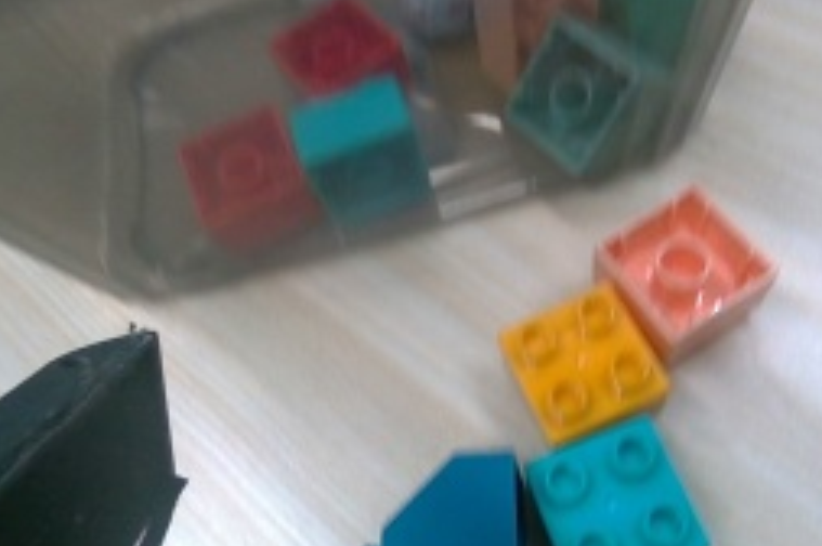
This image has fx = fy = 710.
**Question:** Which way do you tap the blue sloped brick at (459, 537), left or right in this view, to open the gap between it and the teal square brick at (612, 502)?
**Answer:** left

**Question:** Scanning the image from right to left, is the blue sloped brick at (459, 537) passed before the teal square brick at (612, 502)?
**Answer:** no

